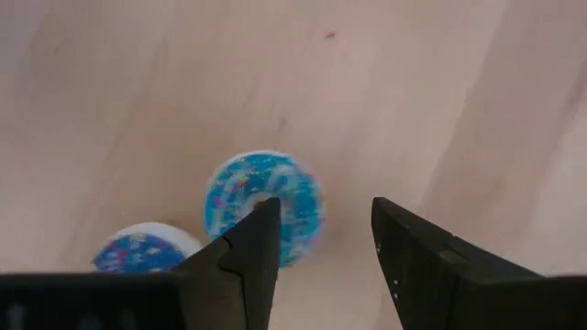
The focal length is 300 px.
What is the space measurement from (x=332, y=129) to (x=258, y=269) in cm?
7.4

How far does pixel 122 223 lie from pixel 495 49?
19.1 cm

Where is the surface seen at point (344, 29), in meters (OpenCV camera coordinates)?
(0.024, -0.063, 0.137)

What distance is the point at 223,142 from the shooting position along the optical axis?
0.133 m

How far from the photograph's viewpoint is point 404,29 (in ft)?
0.455

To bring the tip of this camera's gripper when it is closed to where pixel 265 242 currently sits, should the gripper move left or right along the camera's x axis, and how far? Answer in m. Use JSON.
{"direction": "left", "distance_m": 0.019}

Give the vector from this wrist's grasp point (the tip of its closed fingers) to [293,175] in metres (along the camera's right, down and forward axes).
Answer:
(-0.010, -0.014, 0.011)

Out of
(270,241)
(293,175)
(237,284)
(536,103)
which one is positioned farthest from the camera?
(536,103)

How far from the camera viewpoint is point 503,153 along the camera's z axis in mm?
141

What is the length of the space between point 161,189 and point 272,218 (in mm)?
59

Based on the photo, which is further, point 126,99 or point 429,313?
point 126,99

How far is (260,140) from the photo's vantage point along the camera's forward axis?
13.4 cm

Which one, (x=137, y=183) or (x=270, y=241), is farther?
(x=137, y=183)

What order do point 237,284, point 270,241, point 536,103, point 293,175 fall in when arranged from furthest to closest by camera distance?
point 536,103 → point 293,175 → point 270,241 → point 237,284

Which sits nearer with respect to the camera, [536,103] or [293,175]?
[293,175]

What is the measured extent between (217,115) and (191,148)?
0.061 feet

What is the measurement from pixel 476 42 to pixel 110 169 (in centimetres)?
17.9

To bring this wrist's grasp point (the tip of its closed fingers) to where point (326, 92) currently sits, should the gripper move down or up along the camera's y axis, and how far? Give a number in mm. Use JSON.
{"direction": "up", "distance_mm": 52}

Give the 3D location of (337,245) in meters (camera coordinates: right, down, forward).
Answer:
(0.021, 0.037, 0.135)

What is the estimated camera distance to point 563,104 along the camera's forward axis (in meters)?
0.143

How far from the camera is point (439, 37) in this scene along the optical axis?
0.140m

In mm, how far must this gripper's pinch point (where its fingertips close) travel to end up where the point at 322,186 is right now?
27

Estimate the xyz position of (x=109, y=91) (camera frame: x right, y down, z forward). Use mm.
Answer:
(-81, -33, 130)

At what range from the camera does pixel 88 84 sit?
0.130m

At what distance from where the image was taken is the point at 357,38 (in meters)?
0.137

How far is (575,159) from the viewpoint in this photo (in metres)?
0.143

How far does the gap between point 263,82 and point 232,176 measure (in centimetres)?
4.7
